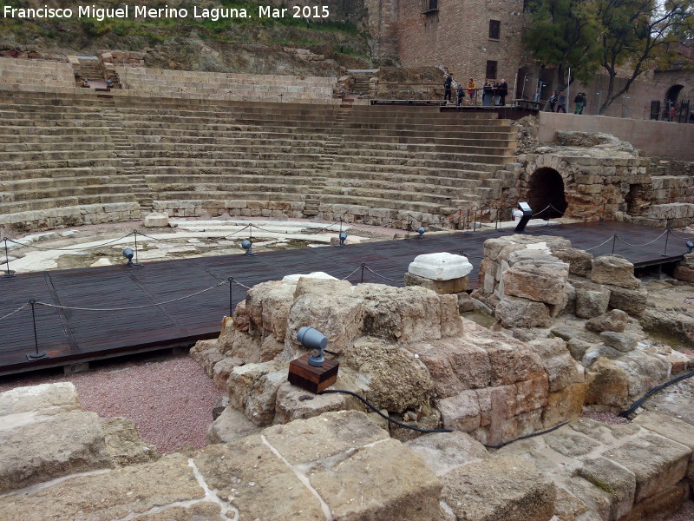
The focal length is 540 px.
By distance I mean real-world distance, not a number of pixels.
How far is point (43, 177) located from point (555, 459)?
1437 centimetres

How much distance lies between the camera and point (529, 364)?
4.55 metres

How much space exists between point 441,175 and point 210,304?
9680 millimetres

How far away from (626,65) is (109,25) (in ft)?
97.5

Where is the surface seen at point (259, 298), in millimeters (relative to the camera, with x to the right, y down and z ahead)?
(-879, 381, 5434)

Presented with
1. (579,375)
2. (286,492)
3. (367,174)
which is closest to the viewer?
(286,492)

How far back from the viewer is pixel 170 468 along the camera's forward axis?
2.77 m

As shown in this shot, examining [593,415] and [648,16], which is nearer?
[593,415]

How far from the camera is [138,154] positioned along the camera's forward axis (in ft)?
53.7

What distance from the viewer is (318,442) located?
299 centimetres

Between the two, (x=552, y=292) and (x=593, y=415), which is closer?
(x=593, y=415)

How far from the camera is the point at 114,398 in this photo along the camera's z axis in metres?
5.58

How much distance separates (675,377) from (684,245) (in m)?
7.88

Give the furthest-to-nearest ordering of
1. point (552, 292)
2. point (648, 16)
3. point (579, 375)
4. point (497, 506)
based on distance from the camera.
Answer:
point (648, 16), point (552, 292), point (579, 375), point (497, 506)

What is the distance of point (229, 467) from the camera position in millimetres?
2771

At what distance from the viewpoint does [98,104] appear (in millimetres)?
17734

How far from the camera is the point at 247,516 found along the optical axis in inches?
95.7

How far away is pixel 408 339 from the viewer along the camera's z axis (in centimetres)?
455

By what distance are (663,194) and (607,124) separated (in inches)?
129

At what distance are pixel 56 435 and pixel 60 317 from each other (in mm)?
4785

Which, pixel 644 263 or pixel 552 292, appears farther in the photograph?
pixel 644 263

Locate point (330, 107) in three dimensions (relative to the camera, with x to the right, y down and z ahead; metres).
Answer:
(-0.62, -5.62, 19.78)

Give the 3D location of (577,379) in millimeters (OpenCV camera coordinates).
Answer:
(2113, 1094, 4941)
